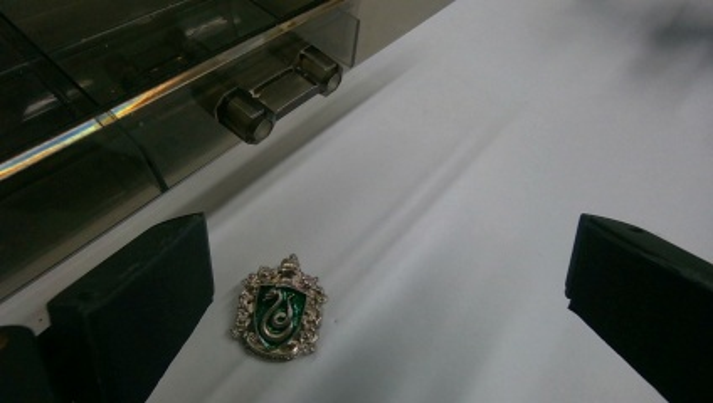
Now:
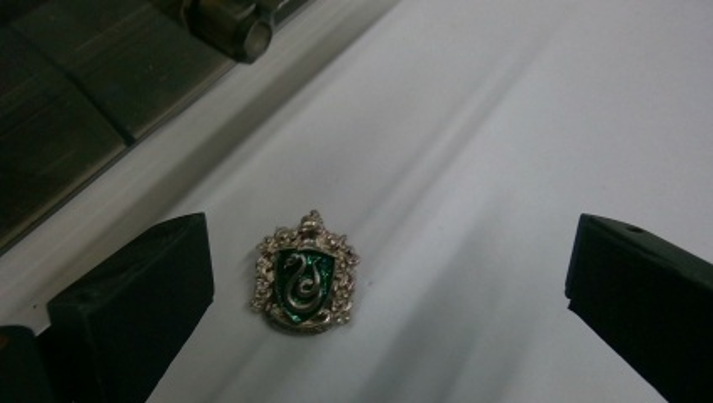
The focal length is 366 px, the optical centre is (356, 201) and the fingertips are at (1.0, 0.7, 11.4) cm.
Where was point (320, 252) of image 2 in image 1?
[294, 290]
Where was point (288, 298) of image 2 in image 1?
[263, 327]
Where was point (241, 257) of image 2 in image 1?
[226, 290]
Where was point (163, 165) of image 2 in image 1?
[170, 207]
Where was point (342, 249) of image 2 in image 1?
[313, 288]
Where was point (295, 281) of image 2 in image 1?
[271, 313]
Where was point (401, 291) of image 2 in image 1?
[361, 329]
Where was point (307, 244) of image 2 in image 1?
[284, 282]
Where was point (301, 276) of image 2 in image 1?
[277, 309]
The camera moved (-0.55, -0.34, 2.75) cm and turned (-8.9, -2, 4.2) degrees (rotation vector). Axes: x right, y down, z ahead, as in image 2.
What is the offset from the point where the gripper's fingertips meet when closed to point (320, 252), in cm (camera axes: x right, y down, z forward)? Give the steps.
Match in image 1: (294, 290)
Lens distortion: small
Corrected for the turn = (294, 290) rotated by (8.9, 2, -4.2) degrees = (313, 235)
Parallax in y = 235 − 252 = -17 px
Pixels from centre = 235 − 201 = 34 px
Depth = (focal length × move down − pixels from centre × move ahead) ÷ parallax = (366 × (-0.34) − 34 × 2.75) ÷ (-17) = (-124.44 − 93.5) ÷ (-17) = -217.94 ÷ (-17) = 12.8 cm
Right of the camera = (x − centre x) × depth ÷ focal length = (320 − 356) × 12.8 ÷ 366 = -1.3 cm
Down from the camera = (y − centre y) × depth ÷ focal length = (252 − 201) × 12.8 ÷ 366 = 1.8 cm
Offset = (right, down, depth) − fingertips = (-1.3, 1.8, 12.8) − (1.0, 0.7, 11.4) = (-2.3, 1.1, 1.4) cm
Between the fingers? maybe
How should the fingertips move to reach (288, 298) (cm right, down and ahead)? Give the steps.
Match in image 1: (263, 327)
Lens distortion: small
Corrected for the turn = (263, 327) rotated by (8.9, 2, -4.2) degrees = (287, 271)
Parallax in y = 271 − 298 = -27 px
Pixels from centre = 271 − 201 = 70 px
Depth = (focal length × move down − pixels from centre × move ahead) ÷ parallax = (366 × (-0.34) − 70 × 2.75) ÷ (-27) = (-124.44 − 192.5) ÷ (-27) = -316.94 ÷ (-27) = 11.7 cm
Right of the camera = (x − centre x) × depth ÷ focal length = (288 − 356) × 11.7 ÷ 366 = -2.2 cm
Down from the camera = (y − centre y) × depth ÷ focal length = (298 − 201) × 11.7 ÷ 366 = 3.1 cm
Offset = (right, down, depth) − fingertips = (-2.2, 3.1, 11.7) − (1.0, 0.7, 11.4) = (-3.2, 2.4, 0.3) cm
Between the fingers? no
